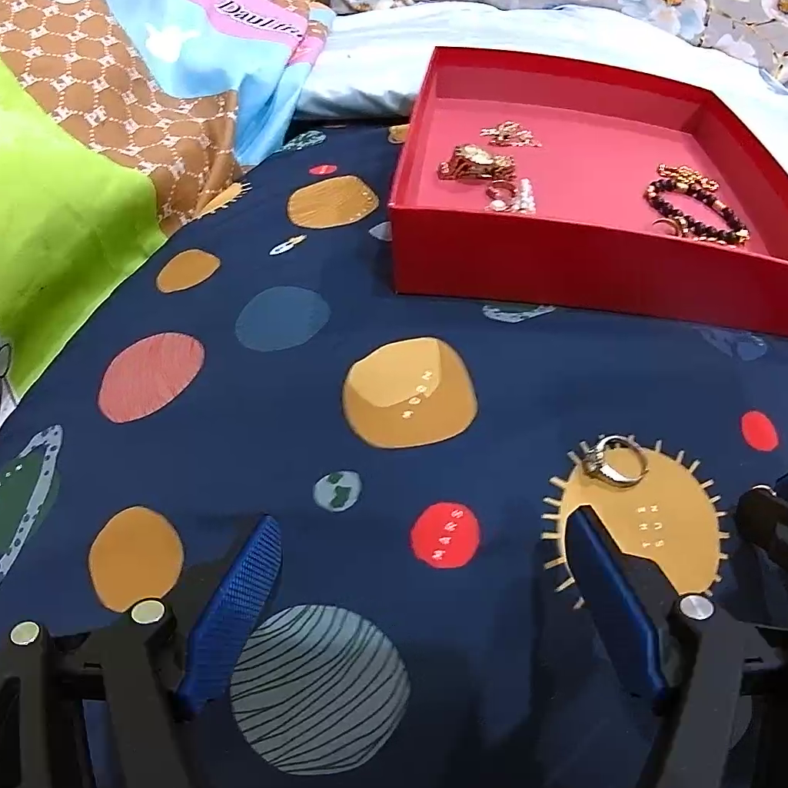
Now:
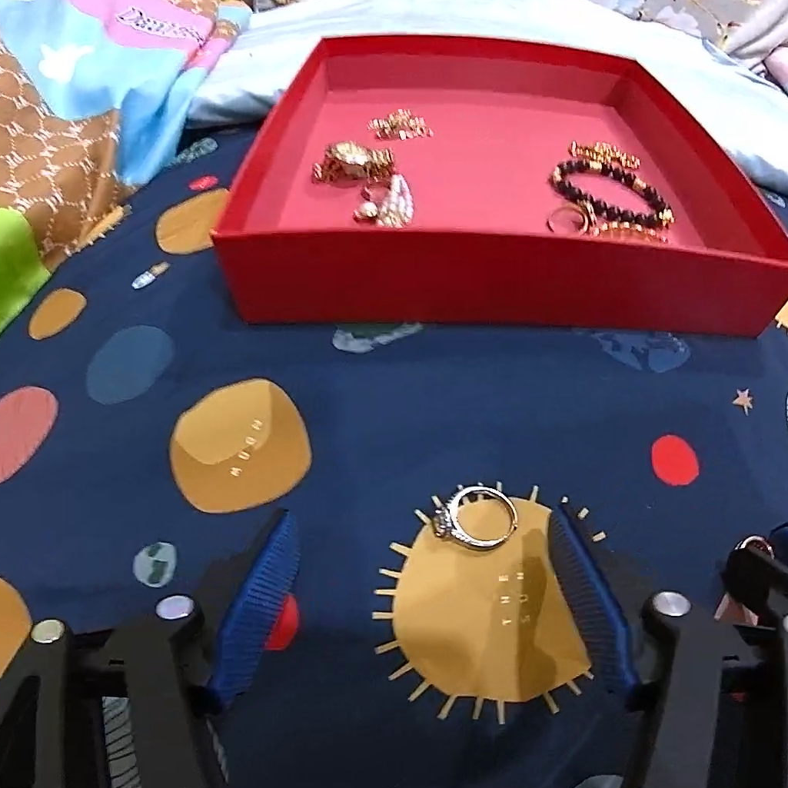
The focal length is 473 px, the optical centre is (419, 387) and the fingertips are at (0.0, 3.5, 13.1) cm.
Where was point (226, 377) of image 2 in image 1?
[395, 334]
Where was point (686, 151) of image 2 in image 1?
[758, 178]
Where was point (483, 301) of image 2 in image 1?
[609, 289]
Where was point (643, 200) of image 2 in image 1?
[722, 219]
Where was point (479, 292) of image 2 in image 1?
[607, 281]
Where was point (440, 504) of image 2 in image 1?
[588, 448]
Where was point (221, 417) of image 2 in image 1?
[392, 367]
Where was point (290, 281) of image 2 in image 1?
[452, 256]
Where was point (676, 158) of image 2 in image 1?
[749, 184]
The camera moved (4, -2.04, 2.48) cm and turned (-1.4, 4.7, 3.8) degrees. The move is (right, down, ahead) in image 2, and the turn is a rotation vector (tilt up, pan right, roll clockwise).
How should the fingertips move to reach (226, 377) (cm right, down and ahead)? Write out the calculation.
Match in image 1: (395, 334)
Lens distortion: too large to triangulate
Depth ≈ 16.1 cm
Right of the camera ≈ -7.0 cm
Down from the camera ≈ -0.4 cm
Offset = (right, down, depth) − fingertips = (-7.0, -0.4, 16.1) − (0.0, 3.5, 13.1) = (-7.0, -3.9, 3.0) cm
Would the fingertips close on that exact spot? no
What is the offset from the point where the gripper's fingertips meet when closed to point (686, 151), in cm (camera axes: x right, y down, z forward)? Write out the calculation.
Match in image 1: (758, 178)
Lens distortion: too large to triangulate
Depth ≈ 23.1 cm
Right of the camera ≈ 16.5 cm
Down from the camera ≈ -14.5 cm
Offset = (right, down, depth) − fingertips = (16.5, -14.5, 23.1) − (0.0, 3.5, 13.1) = (16.5, -18.0, 10.0) cm
Would the fingertips close on that exact spot? no
